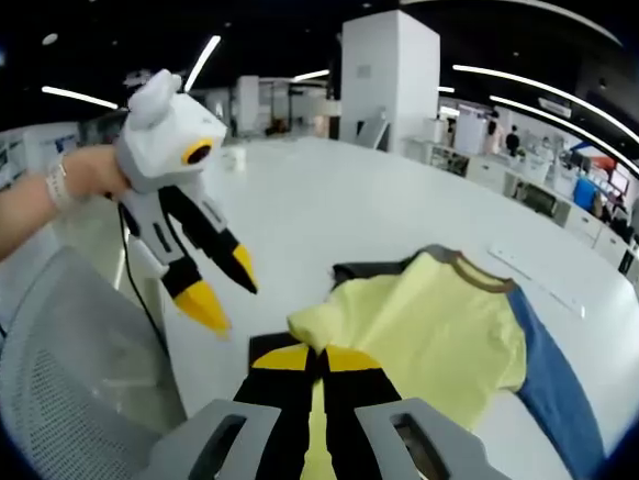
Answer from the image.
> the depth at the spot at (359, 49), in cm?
about 235.4 cm
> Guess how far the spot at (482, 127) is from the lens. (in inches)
about 68.8 in
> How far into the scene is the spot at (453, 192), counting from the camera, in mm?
about 733 mm
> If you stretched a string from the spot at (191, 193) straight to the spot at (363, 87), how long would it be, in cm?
about 322.5 cm
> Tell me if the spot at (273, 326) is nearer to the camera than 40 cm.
yes
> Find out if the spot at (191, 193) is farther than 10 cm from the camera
yes
